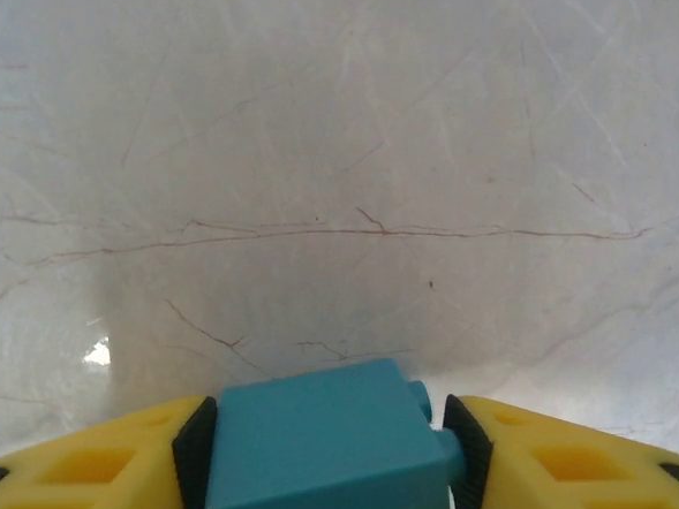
**Question:** How far is the blue brick located at (x=311, y=473) from me, looking through this camera?
A. 0.069m B. 0.034m
**Answer:** A

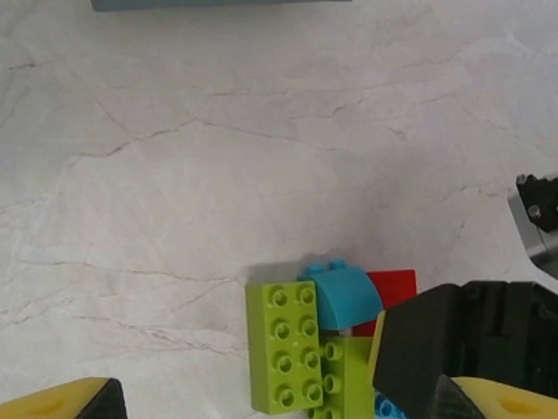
**Question:** How far is the spot at pixel (x=188, y=145) from me, looking through this camera?
A. 0.291m B. 0.084m C. 0.156m
**Answer:** A

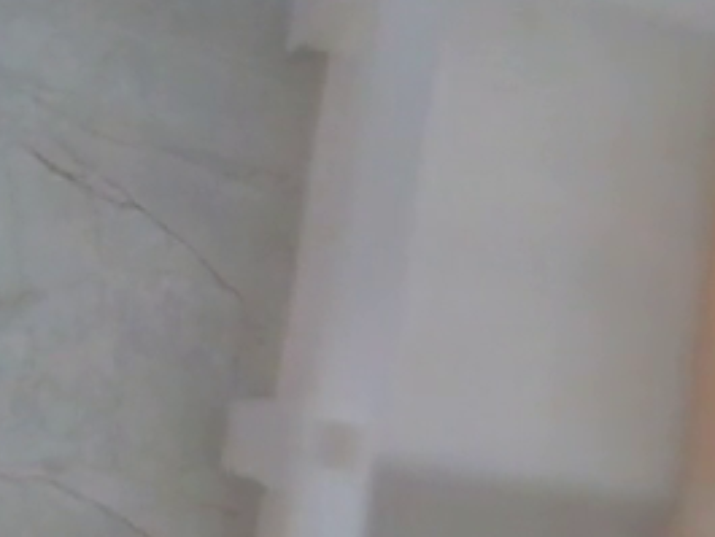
**Question:** How far is the spot at pixel (x=292, y=244) from me, looking through this camera?
A. 0.232m B. 1.016m C. 0.485m
**Answer:** A

